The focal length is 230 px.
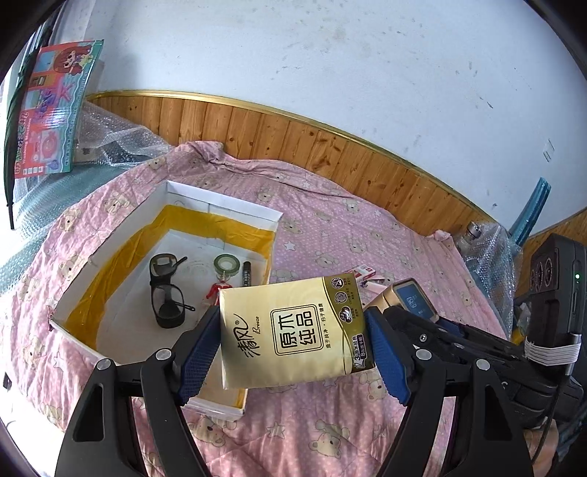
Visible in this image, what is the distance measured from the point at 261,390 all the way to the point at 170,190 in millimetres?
360

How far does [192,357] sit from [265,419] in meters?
0.24

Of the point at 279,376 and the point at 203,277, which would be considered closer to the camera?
the point at 279,376

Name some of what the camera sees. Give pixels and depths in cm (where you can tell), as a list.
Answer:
- tissue pack [293, 334]: 10.0 cm
- glasses [165, 290]
- colourful toy carton [47, 110]
- white box [110, 253]: 22.8 cm
- tape roll [226, 263]: 40.7 cm
- black marker [246, 273]: 39.8 cm

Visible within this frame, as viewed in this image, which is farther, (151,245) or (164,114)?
(164,114)

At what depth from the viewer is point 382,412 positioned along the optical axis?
0.872 ft

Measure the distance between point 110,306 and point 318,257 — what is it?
0.43 m

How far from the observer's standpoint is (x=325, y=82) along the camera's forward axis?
1.698 feet

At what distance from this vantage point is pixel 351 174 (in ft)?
2.28

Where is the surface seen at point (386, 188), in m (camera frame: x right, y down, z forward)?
(0.318, -0.207, 0.710)

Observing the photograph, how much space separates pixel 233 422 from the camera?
0.714 feet

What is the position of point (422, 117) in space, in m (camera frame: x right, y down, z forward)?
(0.408, -0.415, 0.536)

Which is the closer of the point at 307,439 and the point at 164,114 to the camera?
the point at 307,439

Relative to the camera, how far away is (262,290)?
4.36 inches

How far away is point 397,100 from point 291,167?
40.9cm

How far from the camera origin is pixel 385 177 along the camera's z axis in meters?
0.69

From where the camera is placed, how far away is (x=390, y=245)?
65.6cm

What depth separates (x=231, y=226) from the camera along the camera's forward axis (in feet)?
1.31
